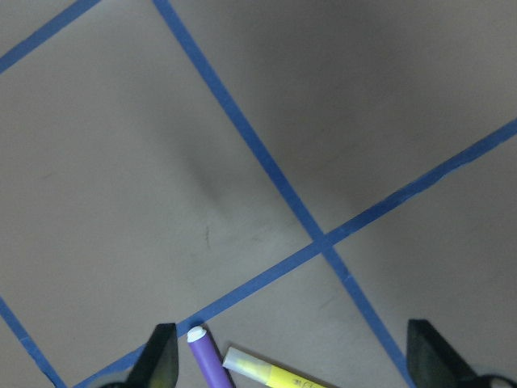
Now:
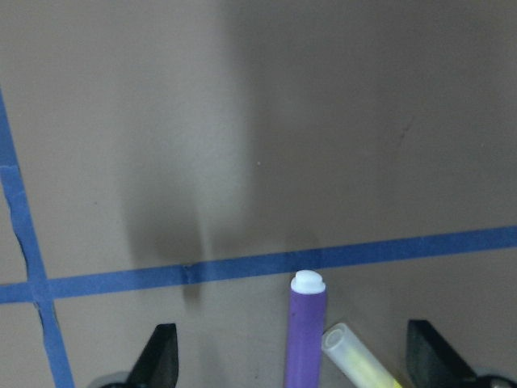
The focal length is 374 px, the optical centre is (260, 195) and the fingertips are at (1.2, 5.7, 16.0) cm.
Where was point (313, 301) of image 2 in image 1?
[201, 343]
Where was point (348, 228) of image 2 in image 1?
[205, 294]
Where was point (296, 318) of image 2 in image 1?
[196, 356]
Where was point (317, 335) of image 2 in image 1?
[215, 360]
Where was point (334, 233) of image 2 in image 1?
[199, 300]
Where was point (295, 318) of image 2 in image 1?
[196, 356]
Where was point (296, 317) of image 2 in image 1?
[196, 355]
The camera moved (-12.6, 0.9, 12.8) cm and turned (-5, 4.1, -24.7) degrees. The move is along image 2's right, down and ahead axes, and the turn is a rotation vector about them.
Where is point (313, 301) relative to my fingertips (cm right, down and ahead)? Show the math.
In image 1: (201, 343)
Lens distortion: small
With the camera's turn undone = (201, 343) rotated by (5, -4.1, 24.7) degrees = (126, 267)
Shift in x = 126 − 313 = -187 px
Pixels from centre = 126 − 260 = -134 px
Depth = (focal length × move right − pixels from centre × move ahead) / shift = (374 × (-12.6) − (-134) × 12.8) / (-187) = (-4712.4 − (-1715.2)) / (-187) = -2997.2 / (-187) = 16.0 cm
Right of the camera = (x − centre x) × depth / focal length = (313 − 260) × 16.0 / 374 = 2.3 cm
Down from the camera = (y − centre y) × depth / focal length = (301 − 195) × 16.0 / 374 = 4.5 cm
Offset = (right, down, depth) − fingertips = (2.3, 4.5, 16.0) − (1.2, 5.7, 16.0) = (1.1, -1.2, 0.0) cm
Between the fingers? maybe
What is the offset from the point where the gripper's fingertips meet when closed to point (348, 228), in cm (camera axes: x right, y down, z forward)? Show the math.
In image 1: (205, 294)
Lens distortion: small
With the camera's turn undone = (205, 294) rotated by (5, -4.1, 24.7) degrees = (150, 225)
Shift in x = 150 − 348 = -198 px
Pixels from centre = 150 − 260 = -110 px
Depth = (focal length × move right − pixels from centre × move ahead) / shift = (374 × (-12.6) − (-110) × 12.8) / (-198) = (-4712.4 − (-1408)) / (-198) = -3304.4 / (-198) = 16.7 cm
Right of the camera = (x − centre x) × depth / focal length = (348 − 260) × 16.7 / 374 = 3.9 cm
Down from the camera = (y − centre y) × depth / focal length = (228 − 195) × 16.7 / 374 = 1.5 cm
Offset = (right, down, depth) − fingertips = (3.9, 1.5, 16.7) − (1.2, 5.7, 16.0) = (2.7, -4.2, 0.7) cm
Between the fingers? no
